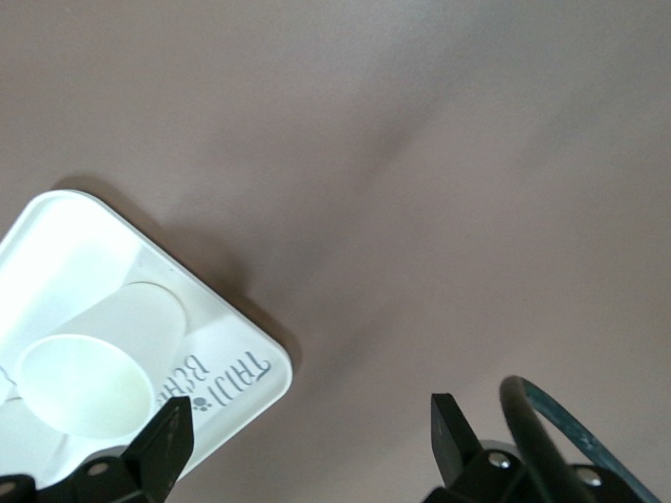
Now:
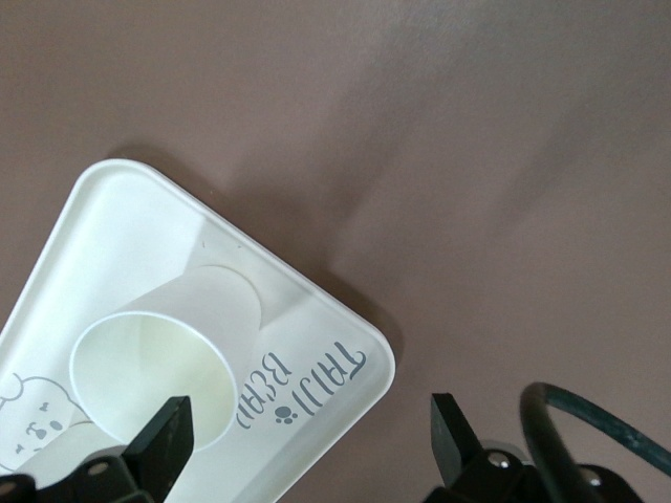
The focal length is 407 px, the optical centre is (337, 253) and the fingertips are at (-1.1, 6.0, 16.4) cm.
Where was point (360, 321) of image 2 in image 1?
[266, 338]
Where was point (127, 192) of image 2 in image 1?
[74, 217]
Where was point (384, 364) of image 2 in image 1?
[284, 372]
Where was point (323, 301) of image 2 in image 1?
[238, 320]
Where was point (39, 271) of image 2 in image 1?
out of view
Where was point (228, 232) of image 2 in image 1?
[161, 257]
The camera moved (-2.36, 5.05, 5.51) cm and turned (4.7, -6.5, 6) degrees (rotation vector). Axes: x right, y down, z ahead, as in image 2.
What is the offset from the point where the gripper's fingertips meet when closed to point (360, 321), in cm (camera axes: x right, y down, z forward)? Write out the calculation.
Same point in image 1: (266, 338)
Lens distortion: small
Corrected for the turn = (266, 338) rotated by (-4.7, 6.5, -6) degrees = (323, 377)
Disparity in y = 377 - 321 = 56 px
Pixels from centre = 377 - 253 = 124 px
Depth = (focal length * move down - pixels from centre * move ahead) / disparity = (407 * 5.05 - 124 * 5.51) / 56 = (2055.35 - 683.24) / 56 = 1372.11 / 56 = 24.5 cm
Right of the camera = (x - centre x) * depth / focal length = (360 - 337) * 24.5 / 407 = 1.4 cm
Down from the camera = (y - centre y) * depth / focal length = (321 - 253) * 24.5 / 407 = 4.1 cm
From the fingertips = (right, down, depth) - fingertips = (1.4, 4.1, 24.5) - (-1.1, 6.0, 16.4) = (2.5, -1.9, 8.1) cm
If I closed now, would that point be between the fingertips? no
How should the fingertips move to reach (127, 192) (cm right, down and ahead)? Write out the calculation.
Same point in image 1: (74, 217)
Lens distortion: small
Corrected for the turn = (74, 217) rotated by (-4.7, 6.5, -6) degrees = (135, 275)
Disparity in y = 275 - 192 = 83 px
Pixels from centre = 275 - 253 = 22 px
Depth = (focal length * move down - pixels from centre * move ahead) / disparity = (407 * 5.05 - 22 * 5.51) / 83 = (2055.35 - 121.22) / 83 = 1934.13 / 83 = 23.3 cm
Right of the camera = (x - centre x) * depth / focal length = (127 - 337) * 23.3 / 407 = -12.0 cm
Down from the camera = (y - centre y) * depth / focal length = (192 - 253) * 23.3 / 407 = -3.5 cm
From the fingertips = (right, down, depth) - fingertips = (-12.0, -3.5, 23.3) - (-1.1, 6.0, 16.4) = (-10.9, -9.5, 6.9) cm
If I closed now, would that point be between the fingertips? no
